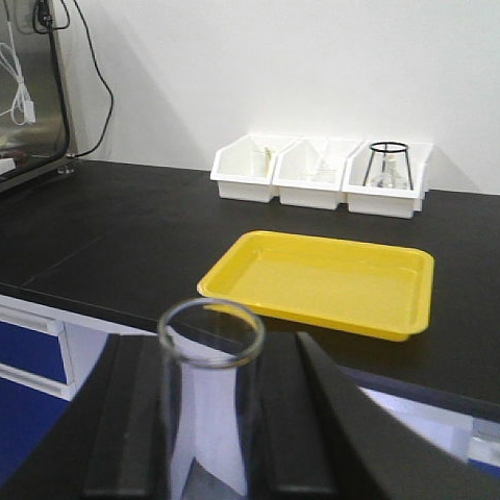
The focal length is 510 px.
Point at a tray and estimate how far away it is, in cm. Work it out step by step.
Location: (366, 289)
Opposite edges: (209, 270), (431, 298)
Apparent size = √((431 - 209)² + (298 - 270)²) = 224 px
Actual size ≈ 33.5 cm
Distance from the camera = focal length · actual size / apparent size = 510 · 33.5 / 224 = 76.3 cm
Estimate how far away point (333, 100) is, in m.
1.280
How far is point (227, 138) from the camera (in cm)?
145.4
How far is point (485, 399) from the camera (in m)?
0.590
